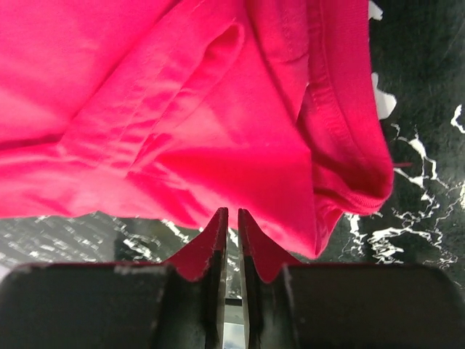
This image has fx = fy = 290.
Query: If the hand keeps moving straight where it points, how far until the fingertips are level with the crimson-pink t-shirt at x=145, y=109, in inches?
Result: About 1.9 inches
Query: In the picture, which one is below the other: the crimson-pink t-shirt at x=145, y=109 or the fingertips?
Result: The fingertips
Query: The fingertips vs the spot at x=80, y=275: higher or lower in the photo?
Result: Higher
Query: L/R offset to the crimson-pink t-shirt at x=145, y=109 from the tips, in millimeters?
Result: 47 millimeters left
